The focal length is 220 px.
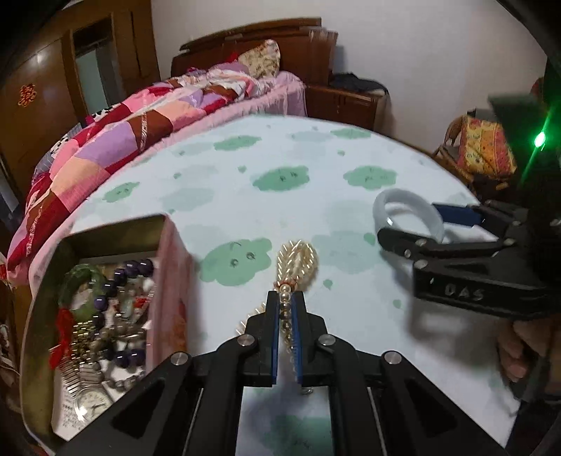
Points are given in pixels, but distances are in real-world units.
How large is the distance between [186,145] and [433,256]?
36.0 centimetres

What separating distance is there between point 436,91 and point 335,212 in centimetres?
173.5

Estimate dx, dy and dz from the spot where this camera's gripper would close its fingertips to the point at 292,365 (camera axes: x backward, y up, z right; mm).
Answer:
(12, -42, 6)

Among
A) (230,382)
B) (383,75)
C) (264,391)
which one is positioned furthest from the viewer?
(383,75)

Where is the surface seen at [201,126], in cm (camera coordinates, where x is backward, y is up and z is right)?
(-81.0, 50.9, -36.1)

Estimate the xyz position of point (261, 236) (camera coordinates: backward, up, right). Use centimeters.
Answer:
(-18.7, 0.4, -1.9)

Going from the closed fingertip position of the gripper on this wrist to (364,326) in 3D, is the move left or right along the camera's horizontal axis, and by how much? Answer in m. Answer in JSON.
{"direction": "right", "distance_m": 0.056}

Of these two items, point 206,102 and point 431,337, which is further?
point 206,102

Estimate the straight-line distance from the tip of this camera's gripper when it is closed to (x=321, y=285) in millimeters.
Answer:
38

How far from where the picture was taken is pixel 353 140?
29.0 centimetres

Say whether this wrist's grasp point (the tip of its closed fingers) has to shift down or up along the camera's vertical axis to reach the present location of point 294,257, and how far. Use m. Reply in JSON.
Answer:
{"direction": "up", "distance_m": 0.023}

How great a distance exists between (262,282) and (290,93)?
4.670 ft

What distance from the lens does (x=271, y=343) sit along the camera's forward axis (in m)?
0.08

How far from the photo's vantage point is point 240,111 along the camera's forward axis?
0.94 m

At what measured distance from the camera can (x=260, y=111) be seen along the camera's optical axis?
102.6cm

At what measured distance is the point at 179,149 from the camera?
0.30m

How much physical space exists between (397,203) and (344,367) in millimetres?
196

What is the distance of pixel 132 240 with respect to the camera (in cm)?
16.0

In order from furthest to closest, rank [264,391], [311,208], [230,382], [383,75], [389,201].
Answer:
1. [383,75]
2. [311,208]
3. [389,201]
4. [264,391]
5. [230,382]

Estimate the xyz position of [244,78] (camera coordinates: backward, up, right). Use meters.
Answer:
(-1.004, 0.972, -0.228)

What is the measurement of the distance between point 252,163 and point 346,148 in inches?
5.20

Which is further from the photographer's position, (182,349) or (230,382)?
(182,349)

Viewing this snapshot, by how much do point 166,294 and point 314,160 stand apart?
0.741 ft

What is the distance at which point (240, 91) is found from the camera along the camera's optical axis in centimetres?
98.4

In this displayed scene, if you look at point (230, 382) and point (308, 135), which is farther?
point (308, 135)

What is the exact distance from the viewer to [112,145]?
55.4 cm

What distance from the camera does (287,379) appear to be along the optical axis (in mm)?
113
